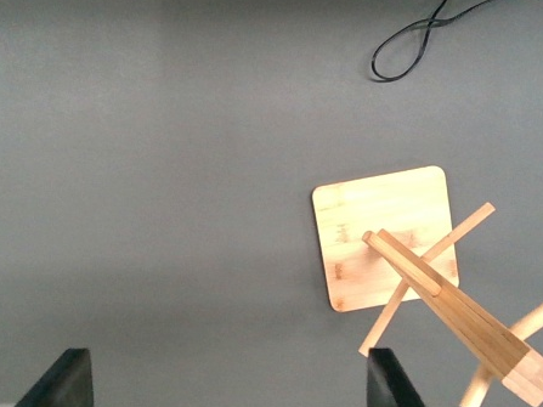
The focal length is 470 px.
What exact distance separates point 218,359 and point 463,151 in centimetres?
40.6

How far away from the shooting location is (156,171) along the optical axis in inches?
22.71

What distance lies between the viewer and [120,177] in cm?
57.7

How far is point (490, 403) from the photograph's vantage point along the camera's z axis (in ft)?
2.070

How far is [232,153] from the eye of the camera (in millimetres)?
576

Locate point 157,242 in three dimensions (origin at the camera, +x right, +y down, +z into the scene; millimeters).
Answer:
(-144, 49, 589)

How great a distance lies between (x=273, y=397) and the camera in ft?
2.040

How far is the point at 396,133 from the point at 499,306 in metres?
0.261

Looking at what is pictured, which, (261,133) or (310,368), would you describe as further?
(310,368)

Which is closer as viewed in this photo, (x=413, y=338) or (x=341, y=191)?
(x=341, y=191)

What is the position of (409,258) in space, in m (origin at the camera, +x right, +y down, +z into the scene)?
(0.108, 0.043, 0.373)

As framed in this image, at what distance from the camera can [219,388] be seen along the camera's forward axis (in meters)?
0.618

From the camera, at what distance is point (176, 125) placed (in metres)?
0.570

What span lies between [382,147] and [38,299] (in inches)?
18.81

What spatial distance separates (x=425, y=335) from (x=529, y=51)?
37.2 cm

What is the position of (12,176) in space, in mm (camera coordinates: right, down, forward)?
(-325, -34, 573)

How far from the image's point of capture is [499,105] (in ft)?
1.892

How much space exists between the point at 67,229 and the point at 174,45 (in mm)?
265

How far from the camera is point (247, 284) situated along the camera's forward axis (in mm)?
600

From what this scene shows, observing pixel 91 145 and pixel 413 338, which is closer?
pixel 91 145

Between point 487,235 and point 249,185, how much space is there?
305 millimetres
